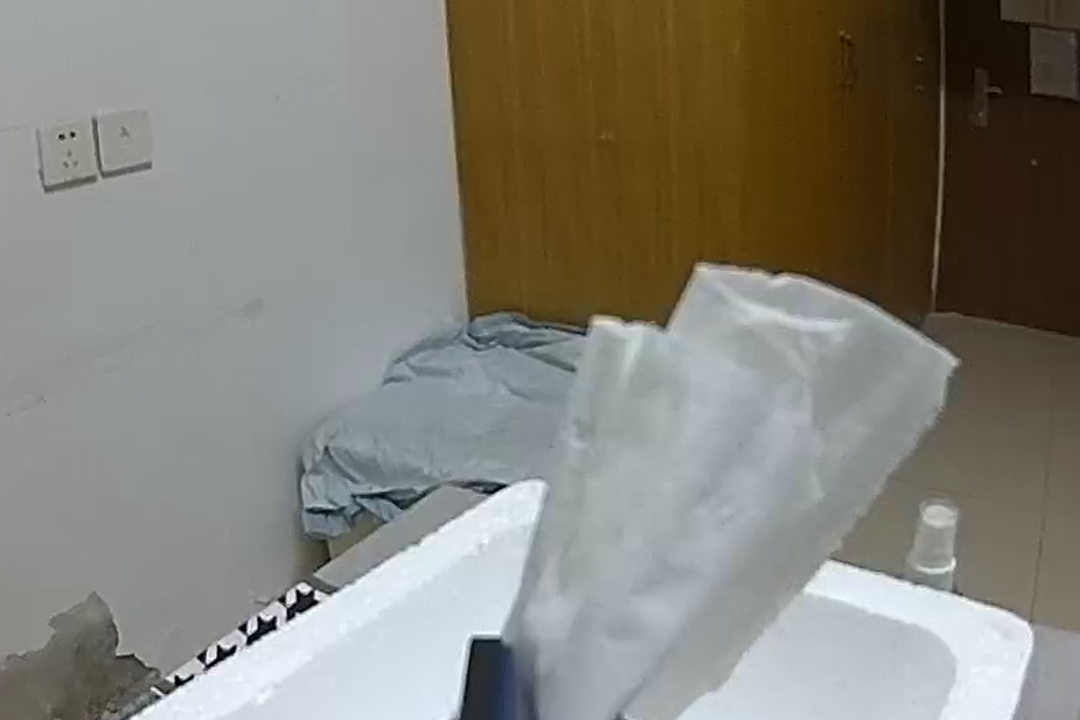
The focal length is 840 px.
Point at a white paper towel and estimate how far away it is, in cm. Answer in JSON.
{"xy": [726, 444], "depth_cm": 9.7}
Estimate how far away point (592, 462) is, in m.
0.107
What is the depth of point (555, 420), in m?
1.307
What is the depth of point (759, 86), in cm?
127.2
